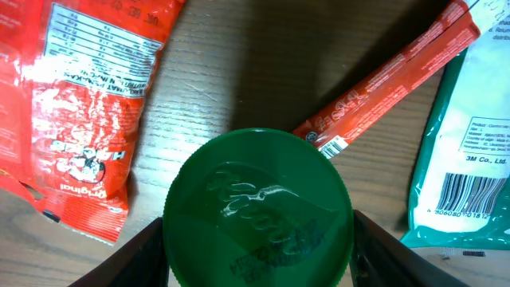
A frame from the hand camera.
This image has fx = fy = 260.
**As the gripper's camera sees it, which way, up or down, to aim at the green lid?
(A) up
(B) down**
(A) up

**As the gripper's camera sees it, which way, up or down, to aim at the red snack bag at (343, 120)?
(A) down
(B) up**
(B) up

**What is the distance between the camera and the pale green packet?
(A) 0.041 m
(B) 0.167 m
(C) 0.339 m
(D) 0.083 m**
(B) 0.167 m

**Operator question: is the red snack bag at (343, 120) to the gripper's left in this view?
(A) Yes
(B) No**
(B) No

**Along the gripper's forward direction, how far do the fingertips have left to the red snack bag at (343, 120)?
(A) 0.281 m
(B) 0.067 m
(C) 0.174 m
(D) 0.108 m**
(B) 0.067 m

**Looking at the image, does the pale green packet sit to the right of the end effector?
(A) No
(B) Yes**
(B) Yes

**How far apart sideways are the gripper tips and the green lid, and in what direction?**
Right by 0.002 m.

